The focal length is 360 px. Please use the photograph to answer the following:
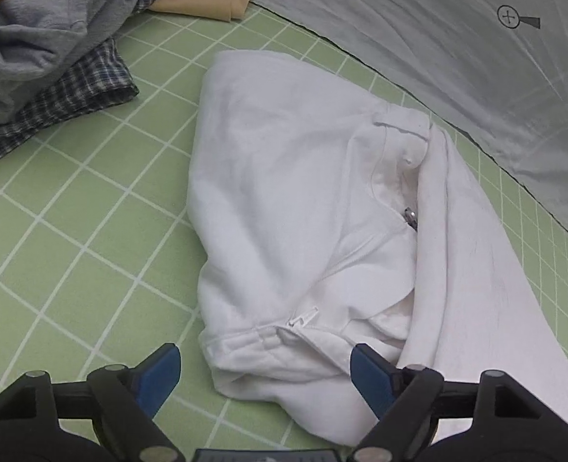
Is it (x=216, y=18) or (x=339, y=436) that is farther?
(x=216, y=18)

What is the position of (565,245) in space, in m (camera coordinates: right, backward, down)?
(0.394, -0.396, 0.008)

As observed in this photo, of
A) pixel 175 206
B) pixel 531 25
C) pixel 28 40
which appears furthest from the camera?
pixel 531 25

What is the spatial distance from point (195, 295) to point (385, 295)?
0.353 ft

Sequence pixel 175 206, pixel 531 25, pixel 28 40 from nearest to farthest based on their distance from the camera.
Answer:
pixel 28 40, pixel 175 206, pixel 531 25

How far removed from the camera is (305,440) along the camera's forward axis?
0.606 ft

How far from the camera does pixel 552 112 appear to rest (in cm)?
34.8

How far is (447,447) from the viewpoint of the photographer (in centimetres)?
5.6

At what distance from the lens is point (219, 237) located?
0.181 meters

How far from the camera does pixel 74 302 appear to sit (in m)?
0.176

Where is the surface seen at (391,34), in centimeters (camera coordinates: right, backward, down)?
(13.0, -38.0, -23.8)

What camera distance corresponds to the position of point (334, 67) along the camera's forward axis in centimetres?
35.9

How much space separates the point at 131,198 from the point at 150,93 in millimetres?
101

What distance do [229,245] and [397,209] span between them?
0.381 ft

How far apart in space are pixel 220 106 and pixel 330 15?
0.261 meters

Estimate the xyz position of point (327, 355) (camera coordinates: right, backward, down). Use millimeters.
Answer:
(21, -165, 59)

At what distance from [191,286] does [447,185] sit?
0.190m

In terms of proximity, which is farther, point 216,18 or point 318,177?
point 216,18

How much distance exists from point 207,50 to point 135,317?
0.821 feet

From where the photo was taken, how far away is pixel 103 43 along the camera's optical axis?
0.240 meters

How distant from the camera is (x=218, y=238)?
18.1cm

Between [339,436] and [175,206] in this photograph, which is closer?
[339,436]

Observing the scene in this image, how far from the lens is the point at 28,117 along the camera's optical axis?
197 mm
